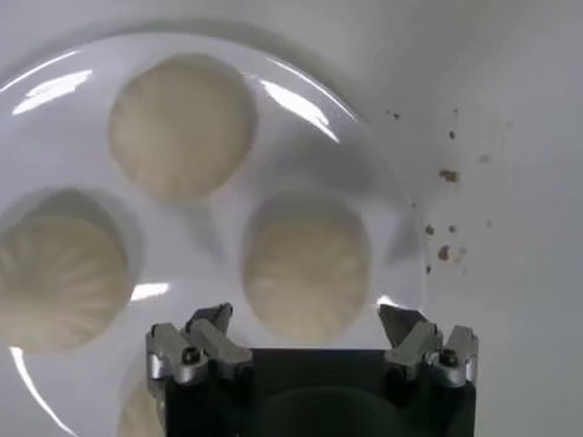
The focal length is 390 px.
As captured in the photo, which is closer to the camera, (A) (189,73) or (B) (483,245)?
(A) (189,73)

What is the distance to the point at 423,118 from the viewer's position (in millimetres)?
275

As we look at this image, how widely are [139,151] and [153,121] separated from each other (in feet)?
0.069

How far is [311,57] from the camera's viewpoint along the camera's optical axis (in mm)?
262

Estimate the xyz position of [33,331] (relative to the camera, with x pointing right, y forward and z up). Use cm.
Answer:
(-15.6, 23.2, -6.9)

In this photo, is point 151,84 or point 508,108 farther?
point 508,108

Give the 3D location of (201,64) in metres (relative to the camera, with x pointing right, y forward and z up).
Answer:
(-0.055, 0.234, 0.093)

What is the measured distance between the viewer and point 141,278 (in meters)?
0.253

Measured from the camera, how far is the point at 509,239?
287 millimetres

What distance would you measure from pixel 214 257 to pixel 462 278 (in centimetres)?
17.8

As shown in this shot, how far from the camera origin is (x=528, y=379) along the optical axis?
11.53 inches

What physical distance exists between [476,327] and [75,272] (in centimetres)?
27.7

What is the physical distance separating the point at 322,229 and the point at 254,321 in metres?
0.077

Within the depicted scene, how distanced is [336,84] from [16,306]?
246 mm

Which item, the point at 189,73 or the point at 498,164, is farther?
the point at 498,164

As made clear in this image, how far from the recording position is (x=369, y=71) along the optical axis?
26.8cm

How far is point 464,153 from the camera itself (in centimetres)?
28.0

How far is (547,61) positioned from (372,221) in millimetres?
180

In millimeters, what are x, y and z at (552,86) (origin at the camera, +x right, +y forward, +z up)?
(193, 286, 98)

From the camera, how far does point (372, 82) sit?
269mm

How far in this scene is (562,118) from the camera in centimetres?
28.8
